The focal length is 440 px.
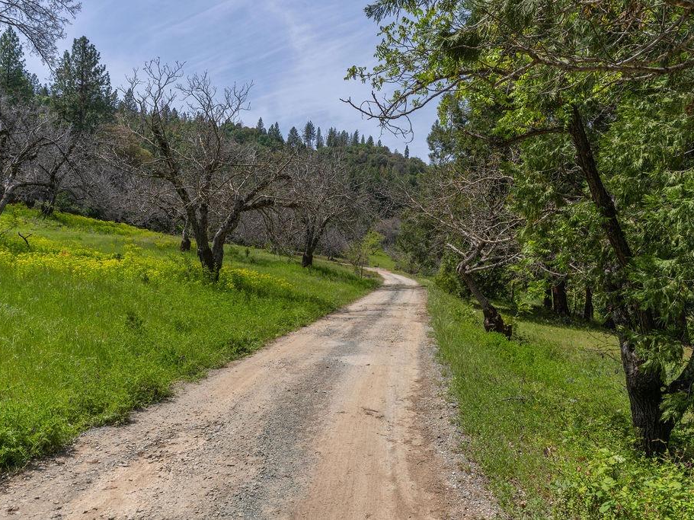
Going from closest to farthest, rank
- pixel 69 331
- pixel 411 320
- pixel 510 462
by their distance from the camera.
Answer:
pixel 510 462 < pixel 69 331 < pixel 411 320

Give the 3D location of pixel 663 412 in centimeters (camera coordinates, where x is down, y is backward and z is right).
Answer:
(189, -551, 393)

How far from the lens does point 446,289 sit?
2733 centimetres

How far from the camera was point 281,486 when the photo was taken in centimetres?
449

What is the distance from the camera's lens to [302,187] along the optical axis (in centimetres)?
2231

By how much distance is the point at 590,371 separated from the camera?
11.5 meters

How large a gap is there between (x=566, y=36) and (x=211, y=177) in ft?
46.9

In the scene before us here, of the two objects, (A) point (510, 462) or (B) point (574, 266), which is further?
(B) point (574, 266)

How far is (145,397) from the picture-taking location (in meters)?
6.42

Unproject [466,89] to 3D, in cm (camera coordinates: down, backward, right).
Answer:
(-177, -459, 124)

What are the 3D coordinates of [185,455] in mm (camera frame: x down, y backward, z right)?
(2226, -4993, -1838)

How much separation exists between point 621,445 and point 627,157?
13.2 ft

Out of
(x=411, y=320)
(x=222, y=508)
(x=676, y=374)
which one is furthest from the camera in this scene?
(x=411, y=320)

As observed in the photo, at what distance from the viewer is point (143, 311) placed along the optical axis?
1027 cm

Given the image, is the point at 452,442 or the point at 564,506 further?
the point at 452,442

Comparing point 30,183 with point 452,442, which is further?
point 30,183

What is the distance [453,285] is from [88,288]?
20.3 m

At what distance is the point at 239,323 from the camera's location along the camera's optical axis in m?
11.5

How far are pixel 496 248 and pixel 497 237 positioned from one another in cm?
201

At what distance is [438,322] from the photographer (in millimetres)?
15306

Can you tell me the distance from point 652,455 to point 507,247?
9636mm

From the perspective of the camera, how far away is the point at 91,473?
14.7 ft

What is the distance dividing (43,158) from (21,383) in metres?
27.6
